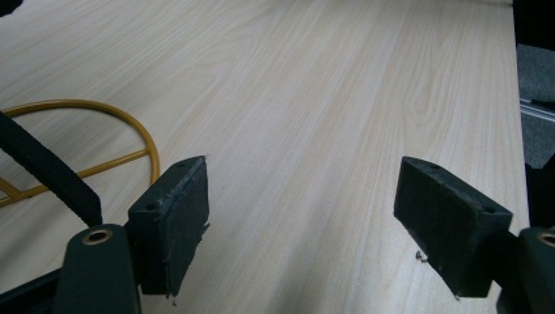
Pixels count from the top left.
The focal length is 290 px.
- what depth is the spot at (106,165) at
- 17.9 centimeters
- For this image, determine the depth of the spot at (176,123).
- 20.4 centimeters
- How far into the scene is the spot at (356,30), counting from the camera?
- 28.2 centimeters
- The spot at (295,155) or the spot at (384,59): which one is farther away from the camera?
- The spot at (384,59)
